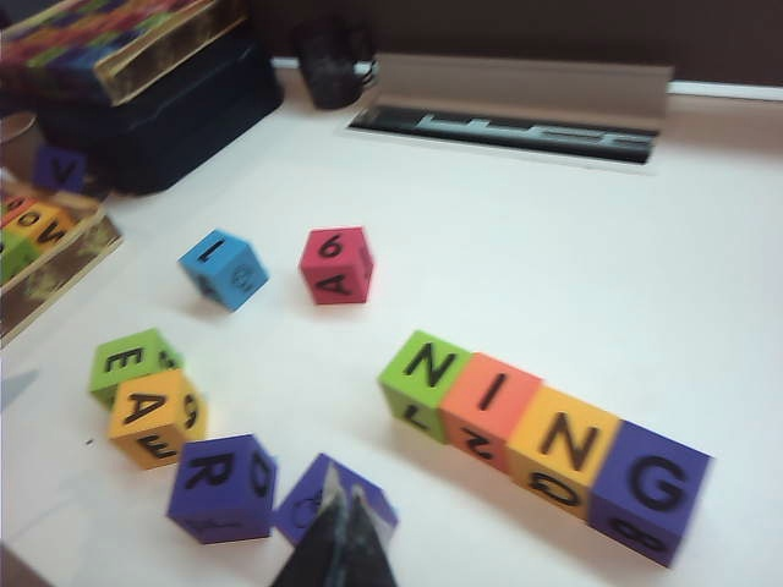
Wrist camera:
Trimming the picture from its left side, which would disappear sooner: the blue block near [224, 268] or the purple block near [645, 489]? the blue block
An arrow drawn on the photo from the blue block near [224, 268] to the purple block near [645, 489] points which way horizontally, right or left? right
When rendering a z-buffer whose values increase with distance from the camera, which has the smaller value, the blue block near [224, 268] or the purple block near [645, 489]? the purple block
